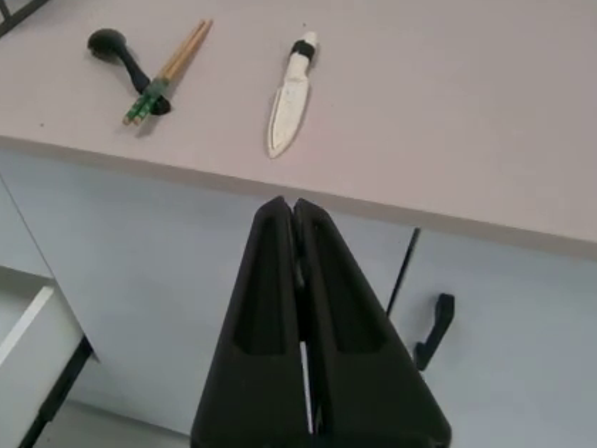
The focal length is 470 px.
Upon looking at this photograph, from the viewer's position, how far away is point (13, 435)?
57.1 centimetres

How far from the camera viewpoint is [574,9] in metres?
0.652

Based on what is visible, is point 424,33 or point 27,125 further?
point 424,33

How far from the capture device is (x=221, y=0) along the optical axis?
624 millimetres

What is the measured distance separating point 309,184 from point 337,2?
400 mm

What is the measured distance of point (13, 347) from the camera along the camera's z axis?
537 mm

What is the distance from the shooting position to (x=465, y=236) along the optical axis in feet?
1.139

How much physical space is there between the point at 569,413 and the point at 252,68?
0.475 metres

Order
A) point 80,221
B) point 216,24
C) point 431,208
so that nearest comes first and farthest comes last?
point 431,208 → point 80,221 → point 216,24

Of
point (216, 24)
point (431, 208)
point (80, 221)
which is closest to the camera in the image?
point (431, 208)

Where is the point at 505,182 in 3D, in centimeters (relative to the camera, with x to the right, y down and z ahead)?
(15.1, -3.0, 35.5)

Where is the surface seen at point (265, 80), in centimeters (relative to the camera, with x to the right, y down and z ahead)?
(-3.4, -14.2, 45.6)

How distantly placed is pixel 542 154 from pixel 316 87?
0.664 ft

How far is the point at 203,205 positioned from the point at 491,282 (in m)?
0.238

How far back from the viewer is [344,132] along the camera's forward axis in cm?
39.2

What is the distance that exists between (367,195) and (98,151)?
21.3cm

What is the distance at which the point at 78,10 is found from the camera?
0.583 m

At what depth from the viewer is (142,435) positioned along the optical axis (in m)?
0.926

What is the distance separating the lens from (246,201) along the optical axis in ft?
1.201

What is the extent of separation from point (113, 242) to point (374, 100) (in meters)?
0.293

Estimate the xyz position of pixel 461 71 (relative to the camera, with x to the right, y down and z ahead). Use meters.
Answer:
(0.165, -0.156, 0.490)

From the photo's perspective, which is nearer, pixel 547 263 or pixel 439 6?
pixel 547 263

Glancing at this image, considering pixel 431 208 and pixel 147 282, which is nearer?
pixel 431 208
